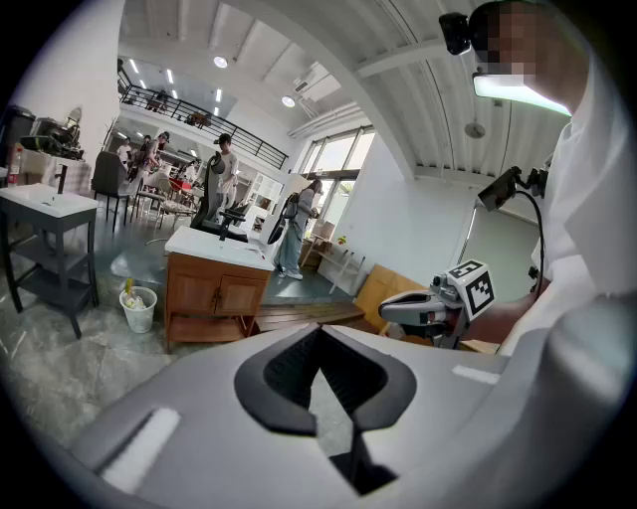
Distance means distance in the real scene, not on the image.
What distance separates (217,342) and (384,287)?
2379 mm

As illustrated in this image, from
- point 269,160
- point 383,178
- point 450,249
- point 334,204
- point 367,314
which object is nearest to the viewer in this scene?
point 450,249

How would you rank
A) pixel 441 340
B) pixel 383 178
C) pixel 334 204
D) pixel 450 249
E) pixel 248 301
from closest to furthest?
pixel 441 340 < pixel 248 301 < pixel 450 249 < pixel 383 178 < pixel 334 204

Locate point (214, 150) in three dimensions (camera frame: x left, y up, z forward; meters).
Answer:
(3.930, 3.882, 4.343)

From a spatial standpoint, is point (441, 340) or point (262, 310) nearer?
point (441, 340)

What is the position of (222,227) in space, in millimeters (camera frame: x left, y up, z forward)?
(855, 232, 1195)

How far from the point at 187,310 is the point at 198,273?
0.831 ft

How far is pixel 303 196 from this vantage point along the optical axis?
82.33 inches

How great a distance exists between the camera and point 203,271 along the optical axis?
0.68 m

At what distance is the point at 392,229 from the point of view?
8.371 ft

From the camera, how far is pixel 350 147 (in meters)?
4.06

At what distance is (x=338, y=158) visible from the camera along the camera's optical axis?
4415 millimetres

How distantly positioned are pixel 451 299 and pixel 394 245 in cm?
256.6

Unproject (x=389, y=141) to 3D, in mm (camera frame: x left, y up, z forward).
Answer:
(-1016, 1604, 1747)

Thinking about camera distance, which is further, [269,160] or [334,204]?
[269,160]

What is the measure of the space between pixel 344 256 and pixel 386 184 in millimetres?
1739

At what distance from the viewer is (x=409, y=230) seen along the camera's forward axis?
7.668 feet

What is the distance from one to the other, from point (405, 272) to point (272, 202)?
16.298 ft

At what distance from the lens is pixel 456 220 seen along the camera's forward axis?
1.82 m

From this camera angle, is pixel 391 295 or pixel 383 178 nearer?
pixel 391 295

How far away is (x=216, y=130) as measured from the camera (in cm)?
407.4

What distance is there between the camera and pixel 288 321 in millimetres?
1409

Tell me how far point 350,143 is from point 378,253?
3.87 m
